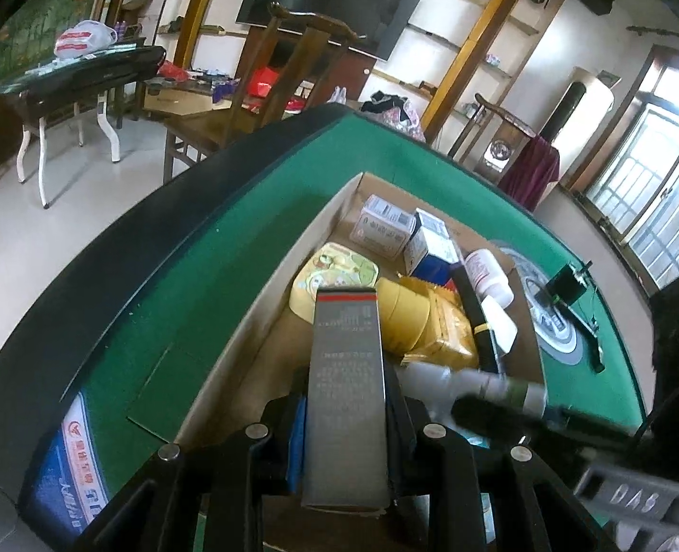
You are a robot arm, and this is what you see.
front-most of the spot at pixel (154, 439), the spot at pixel (174, 290): the spot at pixel (154, 439)
the spot at pixel (275, 256) observed depth: 20 centimetres
the spot at pixel (237, 308) depth (from camera): 16 centimetres
the spot at pixel (407, 420) range from camera: 8 centimetres
closer to viewer the spot at pixel (546, 129) vs the spot at pixel (402, 451): the spot at pixel (402, 451)
est. distance the spot at pixel (407, 420) to the spot at pixel (174, 290): 14 centimetres
est. distance the spot at pixel (275, 256) to the spot at pixel (546, 129): 206 centimetres
